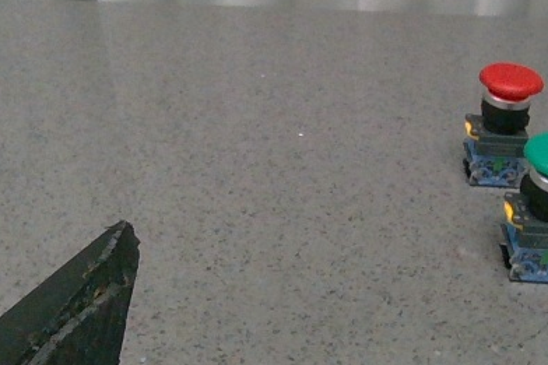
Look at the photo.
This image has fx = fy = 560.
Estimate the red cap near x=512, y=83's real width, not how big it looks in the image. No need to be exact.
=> 0.04 meters
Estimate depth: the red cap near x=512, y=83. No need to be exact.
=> 0.34 meters
